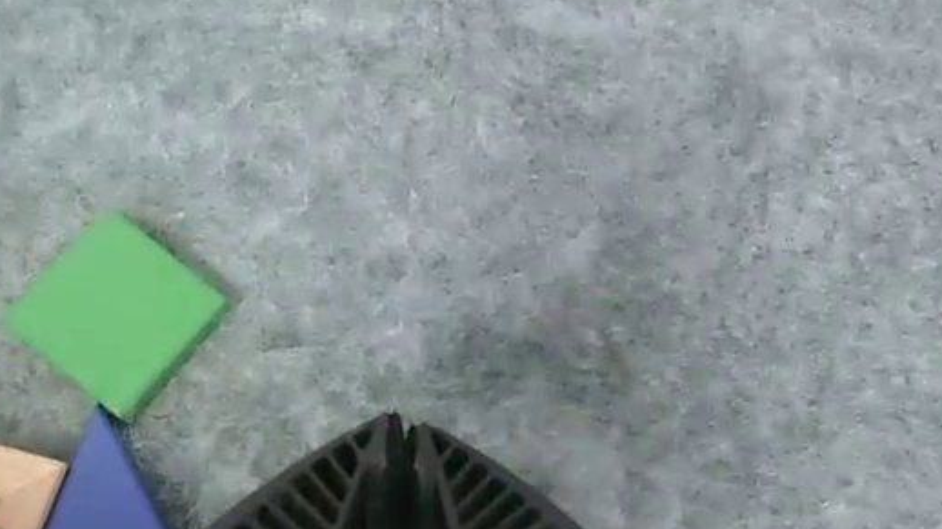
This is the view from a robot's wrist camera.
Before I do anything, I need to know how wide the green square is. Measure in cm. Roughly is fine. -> 4
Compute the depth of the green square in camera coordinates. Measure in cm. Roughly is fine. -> 19
